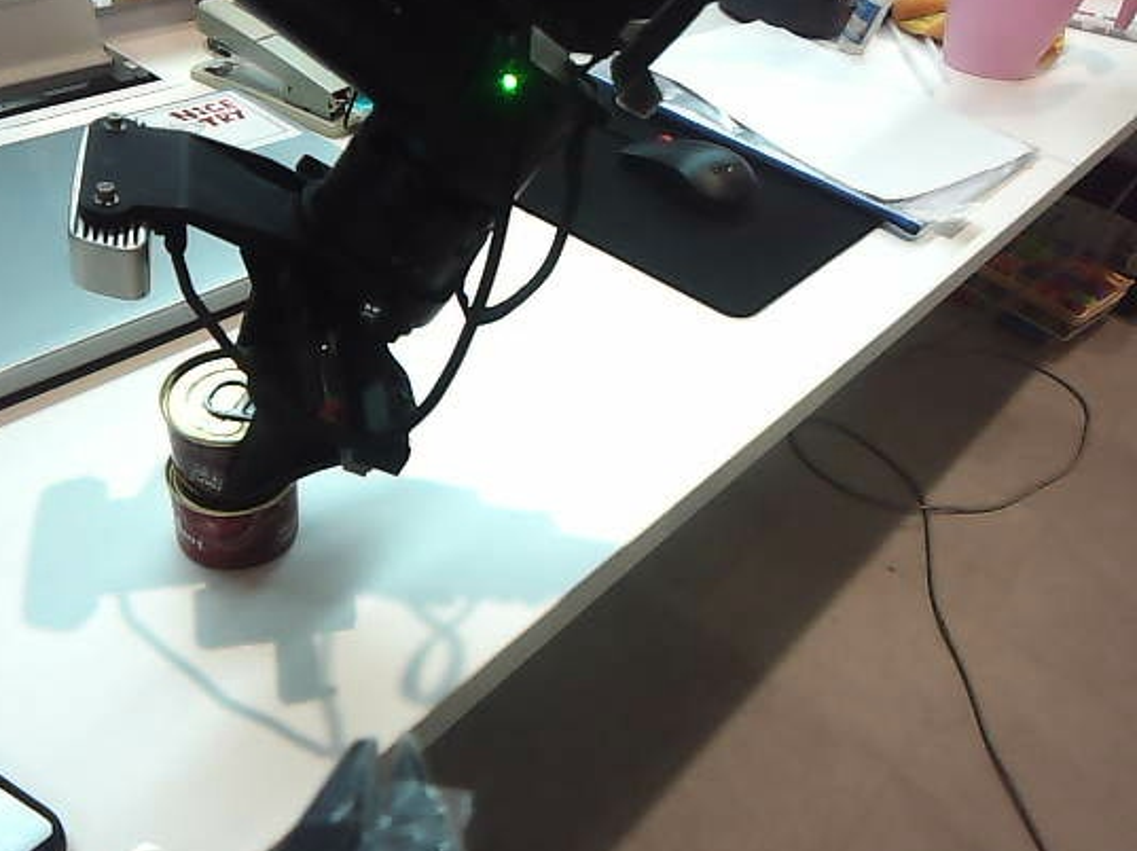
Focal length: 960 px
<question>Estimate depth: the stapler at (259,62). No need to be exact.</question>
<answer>Looks like 30 inches.</answer>
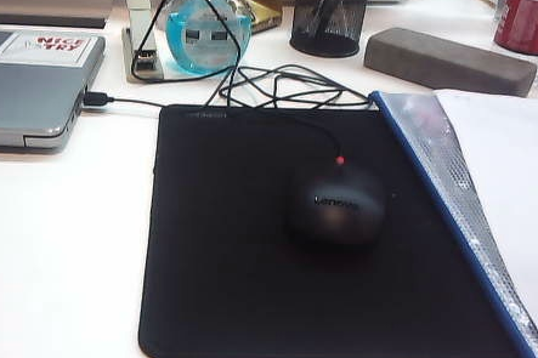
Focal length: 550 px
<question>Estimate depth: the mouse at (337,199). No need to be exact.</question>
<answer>Looks like 13 inches.</answer>
